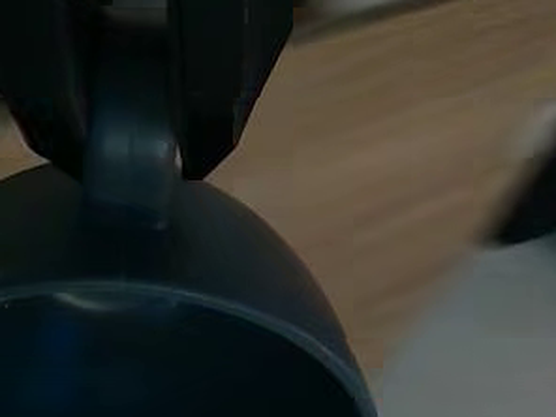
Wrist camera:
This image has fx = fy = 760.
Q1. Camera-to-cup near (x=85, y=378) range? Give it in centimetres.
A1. 16.6 cm

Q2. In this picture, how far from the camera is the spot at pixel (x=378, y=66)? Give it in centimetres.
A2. 35.8 cm

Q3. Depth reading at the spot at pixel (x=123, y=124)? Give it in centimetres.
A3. 8.8 cm

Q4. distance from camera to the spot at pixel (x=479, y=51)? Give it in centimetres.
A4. 38.9 cm

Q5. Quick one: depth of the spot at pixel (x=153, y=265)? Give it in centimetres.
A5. 9.2 cm

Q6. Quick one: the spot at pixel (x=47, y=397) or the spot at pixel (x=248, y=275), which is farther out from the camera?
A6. the spot at pixel (x=47, y=397)

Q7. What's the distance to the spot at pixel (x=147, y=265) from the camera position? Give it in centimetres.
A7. 9.1 cm

